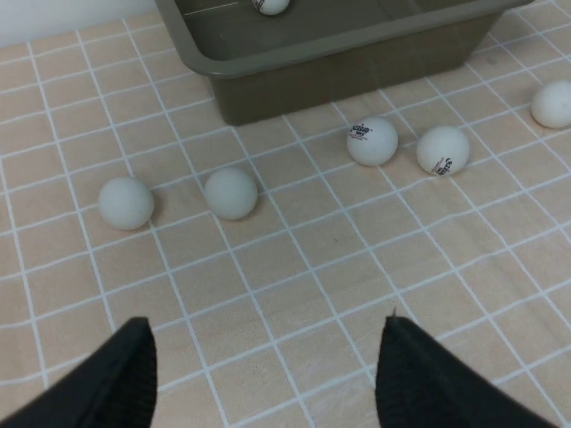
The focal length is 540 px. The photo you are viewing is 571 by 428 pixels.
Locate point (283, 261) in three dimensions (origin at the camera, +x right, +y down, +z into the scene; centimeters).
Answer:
(-0.2, 3.5, 38.8)

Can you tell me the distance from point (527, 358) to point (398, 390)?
11.77 inches

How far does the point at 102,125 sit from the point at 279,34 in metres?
0.194

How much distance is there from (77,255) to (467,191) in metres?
0.303

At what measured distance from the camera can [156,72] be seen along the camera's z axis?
19.65 inches

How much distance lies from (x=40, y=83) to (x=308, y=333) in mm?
334

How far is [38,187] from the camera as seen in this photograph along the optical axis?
414 mm

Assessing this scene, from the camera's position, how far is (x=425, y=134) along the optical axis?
0.432m

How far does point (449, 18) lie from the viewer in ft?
1.352

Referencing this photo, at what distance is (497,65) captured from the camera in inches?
20.81

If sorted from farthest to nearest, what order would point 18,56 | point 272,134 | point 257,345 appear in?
point 18,56 → point 272,134 → point 257,345

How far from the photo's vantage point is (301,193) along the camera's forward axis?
425 millimetres

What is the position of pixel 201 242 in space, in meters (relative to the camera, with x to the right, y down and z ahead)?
(-0.062, 0.021, 0.393)

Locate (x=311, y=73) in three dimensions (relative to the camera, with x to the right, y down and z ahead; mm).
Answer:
(20, -110, 422)

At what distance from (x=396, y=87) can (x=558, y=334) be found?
250 millimetres

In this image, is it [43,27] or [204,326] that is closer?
[204,326]

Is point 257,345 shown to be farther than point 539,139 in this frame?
No

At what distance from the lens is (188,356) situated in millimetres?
343

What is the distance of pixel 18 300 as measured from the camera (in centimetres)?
35.8

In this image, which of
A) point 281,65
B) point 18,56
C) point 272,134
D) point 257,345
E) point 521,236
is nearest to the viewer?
point 257,345

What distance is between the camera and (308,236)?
40.2 centimetres

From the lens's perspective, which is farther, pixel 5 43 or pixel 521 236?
pixel 5 43

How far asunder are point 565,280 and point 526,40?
0.274 meters
